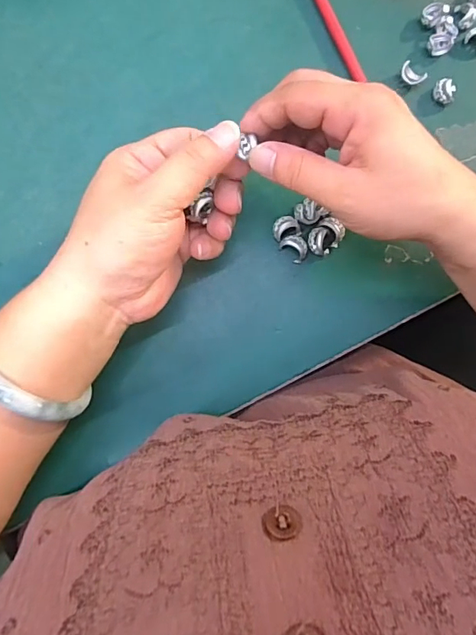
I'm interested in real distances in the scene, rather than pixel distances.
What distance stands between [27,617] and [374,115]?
226 millimetres

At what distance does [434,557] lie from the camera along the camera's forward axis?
15.9 cm

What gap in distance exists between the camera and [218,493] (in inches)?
7.47

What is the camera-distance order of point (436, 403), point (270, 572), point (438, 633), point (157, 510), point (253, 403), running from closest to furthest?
point (438, 633)
point (270, 572)
point (157, 510)
point (436, 403)
point (253, 403)

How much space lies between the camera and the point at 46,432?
0.812ft

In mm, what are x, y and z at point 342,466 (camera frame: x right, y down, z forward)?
(42, 58, 192)

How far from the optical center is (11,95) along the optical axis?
30.2 cm

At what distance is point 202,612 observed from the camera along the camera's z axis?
0.525ft

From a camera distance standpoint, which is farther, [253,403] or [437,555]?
[253,403]

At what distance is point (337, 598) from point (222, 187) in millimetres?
185

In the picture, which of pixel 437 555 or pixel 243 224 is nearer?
pixel 437 555

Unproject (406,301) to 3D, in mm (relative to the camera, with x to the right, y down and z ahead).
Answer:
(111, -11, 297)

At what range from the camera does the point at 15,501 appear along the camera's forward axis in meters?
0.263

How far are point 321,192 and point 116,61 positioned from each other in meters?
0.192

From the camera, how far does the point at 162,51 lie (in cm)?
30.0

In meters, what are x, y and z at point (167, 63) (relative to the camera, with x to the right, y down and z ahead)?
(-0.048, -0.175, 0.300)

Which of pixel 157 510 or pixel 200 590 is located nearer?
pixel 200 590

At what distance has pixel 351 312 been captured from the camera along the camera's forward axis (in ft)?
0.972

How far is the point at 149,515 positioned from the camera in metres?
0.189

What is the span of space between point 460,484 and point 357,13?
12.05 inches

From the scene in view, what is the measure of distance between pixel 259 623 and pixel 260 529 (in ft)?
0.089

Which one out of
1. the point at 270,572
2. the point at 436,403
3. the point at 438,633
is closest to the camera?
the point at 438,633

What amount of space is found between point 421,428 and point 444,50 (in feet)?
0.856
